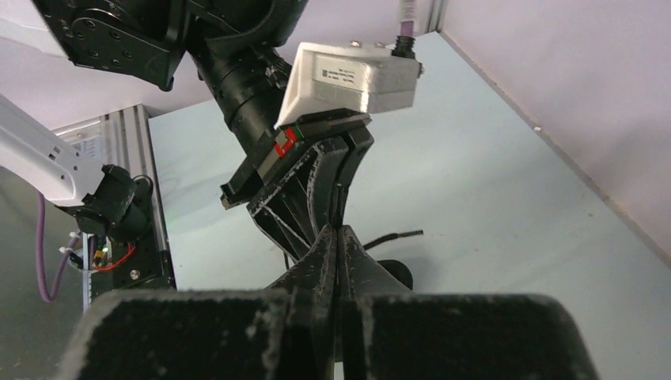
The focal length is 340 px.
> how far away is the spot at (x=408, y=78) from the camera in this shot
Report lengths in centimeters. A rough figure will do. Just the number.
17
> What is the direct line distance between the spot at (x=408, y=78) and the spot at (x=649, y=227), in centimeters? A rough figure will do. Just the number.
59
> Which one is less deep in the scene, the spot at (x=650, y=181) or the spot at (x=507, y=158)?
spot at (x=650, y=181)
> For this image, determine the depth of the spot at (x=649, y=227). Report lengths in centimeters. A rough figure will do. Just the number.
53
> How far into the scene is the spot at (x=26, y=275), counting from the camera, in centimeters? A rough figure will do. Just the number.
54
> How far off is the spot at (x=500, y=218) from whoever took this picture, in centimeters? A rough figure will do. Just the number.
57
